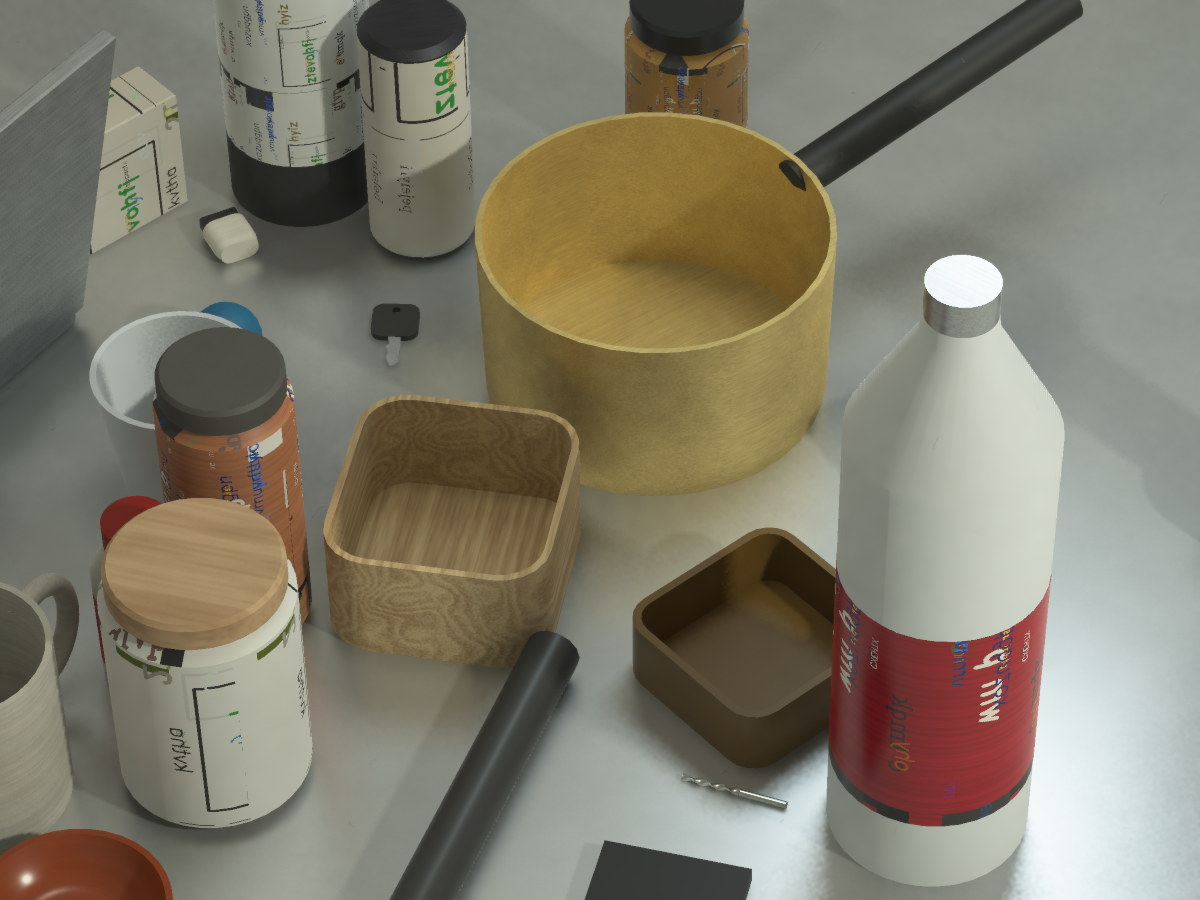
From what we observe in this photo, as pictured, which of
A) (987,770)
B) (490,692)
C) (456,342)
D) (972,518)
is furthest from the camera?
(456,342)

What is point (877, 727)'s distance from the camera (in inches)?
66.00

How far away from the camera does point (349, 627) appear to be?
1.831 m

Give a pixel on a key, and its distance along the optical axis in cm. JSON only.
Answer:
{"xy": [395, 326], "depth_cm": 198.6}

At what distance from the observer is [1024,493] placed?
5.180 feet

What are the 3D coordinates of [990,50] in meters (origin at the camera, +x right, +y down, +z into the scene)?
(0.189, -0.193, 1.959)

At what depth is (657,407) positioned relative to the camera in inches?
73.30

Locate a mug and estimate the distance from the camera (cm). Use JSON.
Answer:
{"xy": [34, 707], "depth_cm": 171.3}

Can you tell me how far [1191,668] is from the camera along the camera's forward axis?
5.982 ft

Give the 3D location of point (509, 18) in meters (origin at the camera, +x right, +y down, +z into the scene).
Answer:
(-0.048, -0.230, 2.161)

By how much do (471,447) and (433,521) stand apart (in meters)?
0.039

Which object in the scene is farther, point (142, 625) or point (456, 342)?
point (456, 342)

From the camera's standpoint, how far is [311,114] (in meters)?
1.993

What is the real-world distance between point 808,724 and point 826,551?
0.386 ft

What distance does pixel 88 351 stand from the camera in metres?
1.980

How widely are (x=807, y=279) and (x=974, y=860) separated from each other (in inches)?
13.86

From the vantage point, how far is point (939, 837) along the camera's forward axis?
5.619ft

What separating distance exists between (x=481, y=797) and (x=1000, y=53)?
1.554ft

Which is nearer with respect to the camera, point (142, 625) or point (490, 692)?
point (142, 625)
